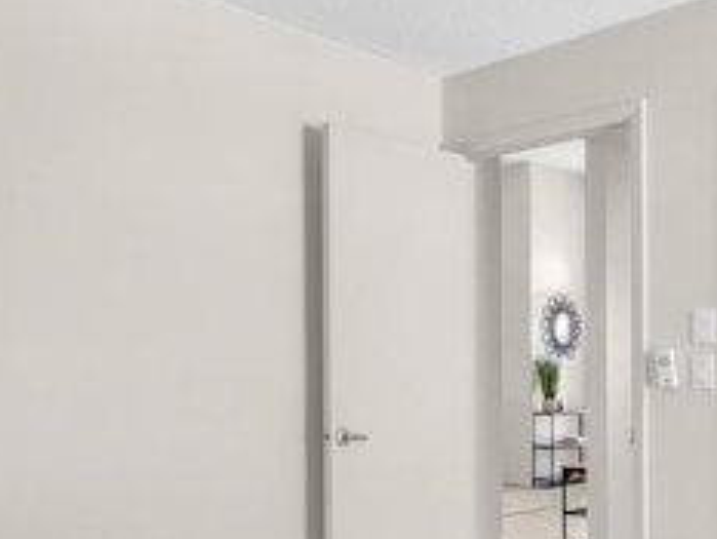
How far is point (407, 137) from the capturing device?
396cm

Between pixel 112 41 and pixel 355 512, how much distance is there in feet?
5.85

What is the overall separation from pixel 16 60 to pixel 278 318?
47.2 inches

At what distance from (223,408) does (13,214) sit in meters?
0.93

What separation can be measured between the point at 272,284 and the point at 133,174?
65cm

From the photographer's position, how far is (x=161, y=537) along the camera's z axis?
2.86 meters

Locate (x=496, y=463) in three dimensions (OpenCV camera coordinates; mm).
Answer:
(633, 901, 4201)

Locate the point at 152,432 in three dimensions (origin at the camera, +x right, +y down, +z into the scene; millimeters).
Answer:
(-660, 525, 2884)

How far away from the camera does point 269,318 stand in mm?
3288

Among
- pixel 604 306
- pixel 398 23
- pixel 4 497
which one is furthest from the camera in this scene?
pixel 604 306

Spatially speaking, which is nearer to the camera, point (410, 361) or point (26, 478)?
point (26, 478)

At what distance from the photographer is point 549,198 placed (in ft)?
27.8

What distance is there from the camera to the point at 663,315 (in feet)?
10.8

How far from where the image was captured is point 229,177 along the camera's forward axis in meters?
3.22

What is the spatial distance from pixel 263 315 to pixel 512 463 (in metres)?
5.60

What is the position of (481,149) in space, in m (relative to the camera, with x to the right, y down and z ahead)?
(0.50, -0.48, 3.98)

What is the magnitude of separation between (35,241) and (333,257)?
107cm

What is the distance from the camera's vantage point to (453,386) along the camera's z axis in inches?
148

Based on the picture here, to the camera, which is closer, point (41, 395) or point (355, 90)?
point (41, 395)

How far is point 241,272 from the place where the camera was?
127 inches

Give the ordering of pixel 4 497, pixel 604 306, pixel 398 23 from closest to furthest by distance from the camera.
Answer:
pixel 4 497 < pixel 398 23 < pixel 604 306

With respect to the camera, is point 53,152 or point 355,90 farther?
point 355,90

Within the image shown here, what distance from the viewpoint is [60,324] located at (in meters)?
2.71
